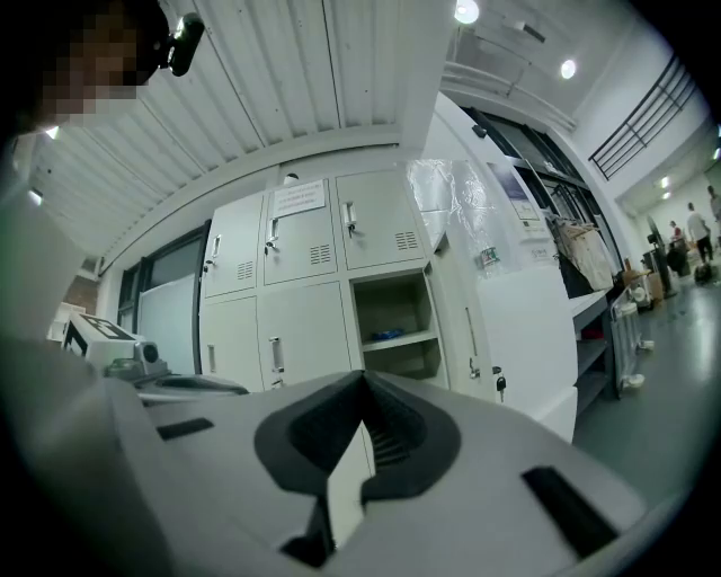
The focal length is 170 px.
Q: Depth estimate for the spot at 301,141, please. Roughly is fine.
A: 1195 mm.
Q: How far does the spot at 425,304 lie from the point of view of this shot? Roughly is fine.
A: 700 mm.
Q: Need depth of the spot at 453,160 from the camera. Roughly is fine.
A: 730 mm.
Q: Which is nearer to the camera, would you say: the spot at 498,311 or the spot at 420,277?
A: The spot at 498,311.
